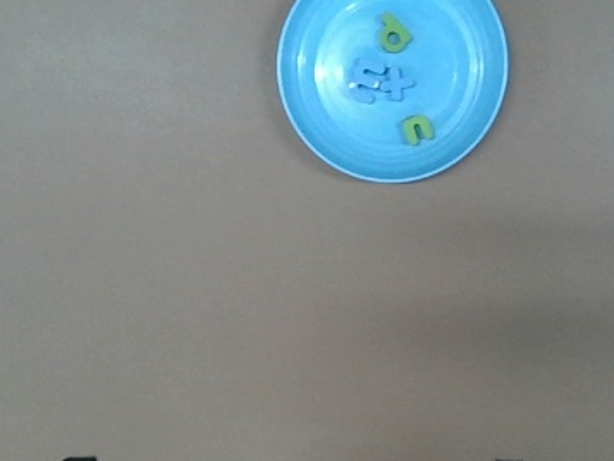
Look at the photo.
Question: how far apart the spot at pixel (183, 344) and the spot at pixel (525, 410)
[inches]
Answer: 13.4 in

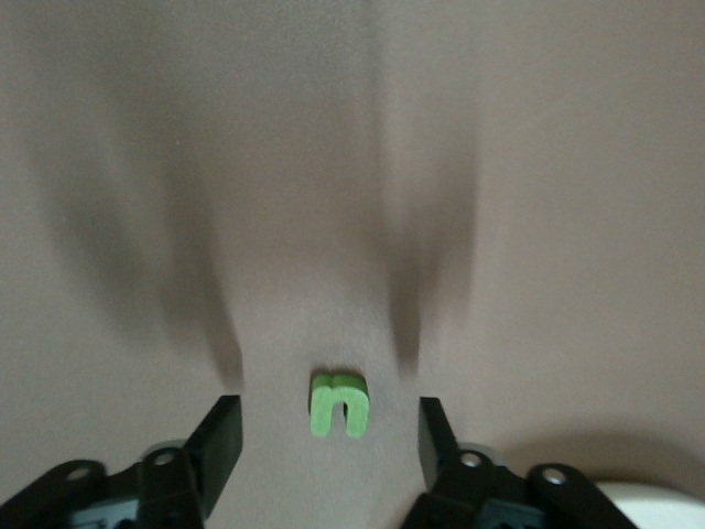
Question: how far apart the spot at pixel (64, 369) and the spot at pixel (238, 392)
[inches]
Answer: 2.6 in

